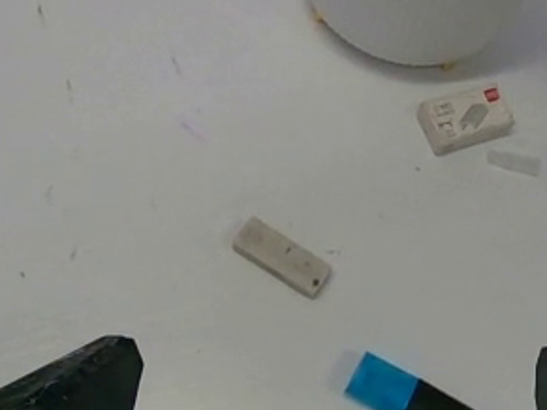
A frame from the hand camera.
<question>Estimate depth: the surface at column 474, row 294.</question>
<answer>16.5 in.</answer>
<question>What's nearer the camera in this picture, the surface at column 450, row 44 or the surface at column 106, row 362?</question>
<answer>The surface at column 106, row 362.</answer>
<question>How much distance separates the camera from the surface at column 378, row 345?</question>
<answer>15.9 in.</answer>
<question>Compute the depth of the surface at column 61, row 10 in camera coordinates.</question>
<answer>18.9 in.</answer>
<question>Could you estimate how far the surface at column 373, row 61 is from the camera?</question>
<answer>18.9 in.</answer>
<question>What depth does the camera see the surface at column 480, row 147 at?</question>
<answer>18.1 in.</answer>
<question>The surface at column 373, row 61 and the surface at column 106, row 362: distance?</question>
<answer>14.8 in.</answer>
